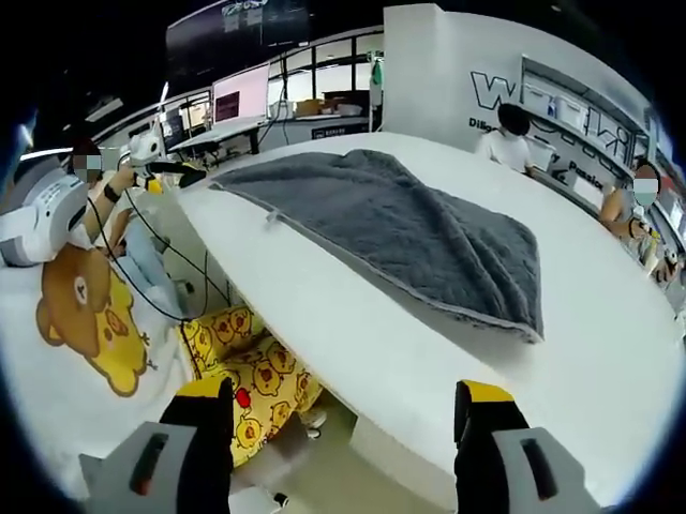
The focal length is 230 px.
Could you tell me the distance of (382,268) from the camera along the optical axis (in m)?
0.241

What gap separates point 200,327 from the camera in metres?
0.462

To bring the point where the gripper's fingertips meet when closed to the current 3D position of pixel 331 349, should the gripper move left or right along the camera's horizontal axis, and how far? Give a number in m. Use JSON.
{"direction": "left", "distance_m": 0.022}

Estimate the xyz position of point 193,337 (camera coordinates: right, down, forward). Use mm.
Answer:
(-362, 149, 436)

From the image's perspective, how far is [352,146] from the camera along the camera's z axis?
2.530ft

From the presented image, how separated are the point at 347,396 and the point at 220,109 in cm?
110.6

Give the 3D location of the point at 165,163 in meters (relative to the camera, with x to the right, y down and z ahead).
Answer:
(-0.467, -0.293, 0.393)

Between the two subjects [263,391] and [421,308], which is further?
[263,391]

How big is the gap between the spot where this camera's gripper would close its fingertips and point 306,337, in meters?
0.077

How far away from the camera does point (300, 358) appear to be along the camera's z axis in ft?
0.578

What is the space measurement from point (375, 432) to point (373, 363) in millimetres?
57

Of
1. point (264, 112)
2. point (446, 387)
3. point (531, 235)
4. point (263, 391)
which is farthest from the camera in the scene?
point (264, 112)

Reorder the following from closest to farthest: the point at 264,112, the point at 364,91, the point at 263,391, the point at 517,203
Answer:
the point at 263,391 → the point at 517,203 → the point at 264,112 → the point at 364,91

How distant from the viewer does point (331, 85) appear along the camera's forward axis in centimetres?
337.7

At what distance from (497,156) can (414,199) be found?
4.546 feet

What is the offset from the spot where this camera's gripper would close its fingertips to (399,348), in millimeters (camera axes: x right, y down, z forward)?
(35, 7, 54)

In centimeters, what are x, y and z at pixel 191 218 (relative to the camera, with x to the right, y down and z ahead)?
(-30.8, -11.4, 36.6)

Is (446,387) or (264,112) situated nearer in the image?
(446,387)

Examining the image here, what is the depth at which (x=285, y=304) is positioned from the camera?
0.710 feet

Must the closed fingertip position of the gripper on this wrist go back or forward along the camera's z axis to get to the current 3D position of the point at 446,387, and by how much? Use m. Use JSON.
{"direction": "forward", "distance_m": 0.025}

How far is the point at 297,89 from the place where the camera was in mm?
3874

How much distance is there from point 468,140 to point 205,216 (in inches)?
122.99

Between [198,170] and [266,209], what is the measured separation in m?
0.440

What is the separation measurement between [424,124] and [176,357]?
3314mm

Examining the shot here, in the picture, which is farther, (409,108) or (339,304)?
(409,108)

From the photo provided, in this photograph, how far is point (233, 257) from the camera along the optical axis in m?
0.272

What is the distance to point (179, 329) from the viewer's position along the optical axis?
0.445 m
